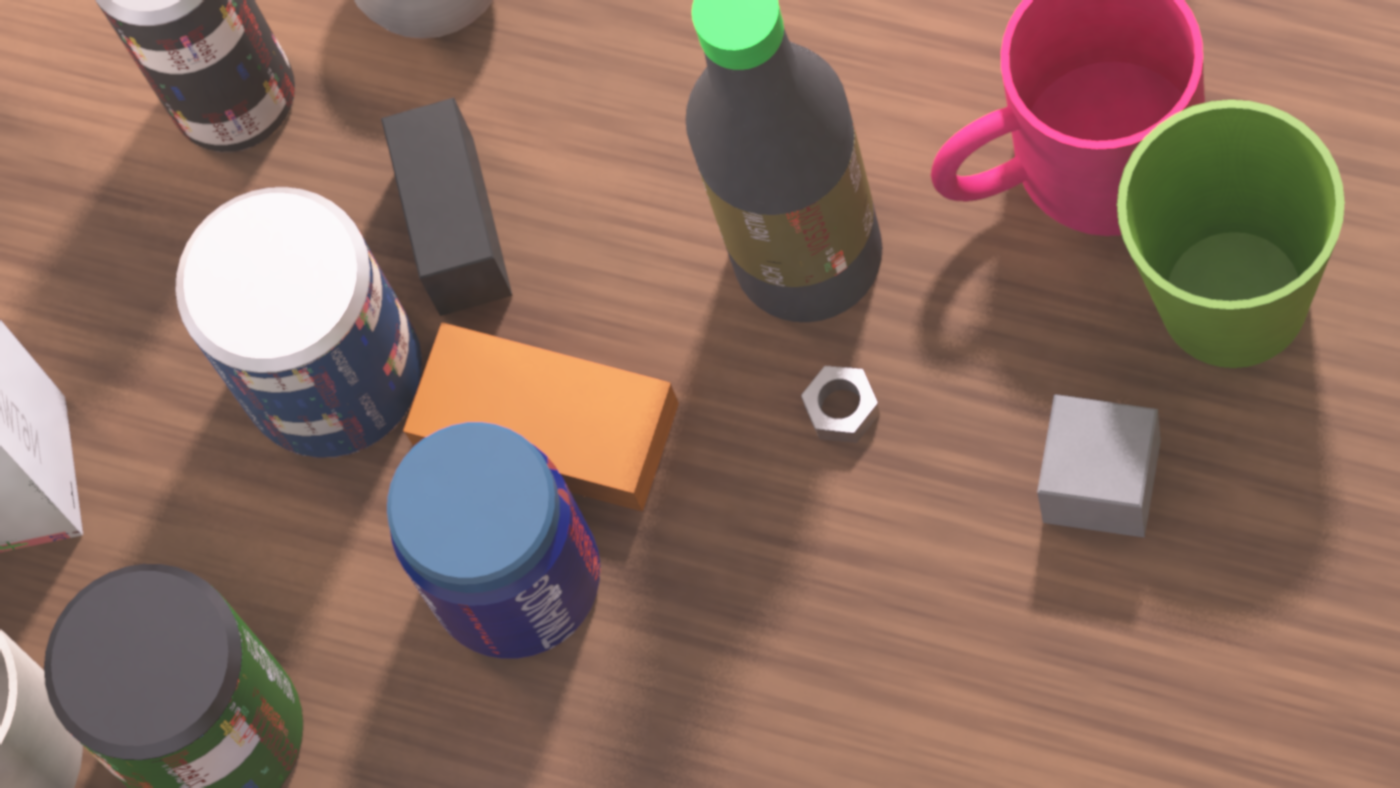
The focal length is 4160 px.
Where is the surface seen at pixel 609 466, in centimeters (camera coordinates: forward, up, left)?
(160.5, -2.8, 3.5)

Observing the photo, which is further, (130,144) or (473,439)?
(130,144)

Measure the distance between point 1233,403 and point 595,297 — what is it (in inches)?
10.06

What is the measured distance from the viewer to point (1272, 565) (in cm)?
158.2

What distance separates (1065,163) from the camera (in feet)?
5.162

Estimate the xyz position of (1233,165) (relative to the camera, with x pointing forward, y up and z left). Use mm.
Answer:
(1577, 87, -202)

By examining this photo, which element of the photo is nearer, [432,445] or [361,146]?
[432,445]

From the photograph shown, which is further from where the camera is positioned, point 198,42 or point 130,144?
point 130,144

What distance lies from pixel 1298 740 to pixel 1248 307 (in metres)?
0.169

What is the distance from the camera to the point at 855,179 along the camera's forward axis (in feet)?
5.093

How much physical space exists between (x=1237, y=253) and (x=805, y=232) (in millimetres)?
183

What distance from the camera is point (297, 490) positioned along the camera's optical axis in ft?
5.396

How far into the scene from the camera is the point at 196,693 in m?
1.506

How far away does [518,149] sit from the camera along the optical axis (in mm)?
1681

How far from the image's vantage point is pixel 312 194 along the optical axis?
61.74 inches

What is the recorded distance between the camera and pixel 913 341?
64.22 inches

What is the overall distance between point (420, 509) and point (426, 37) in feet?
0.779
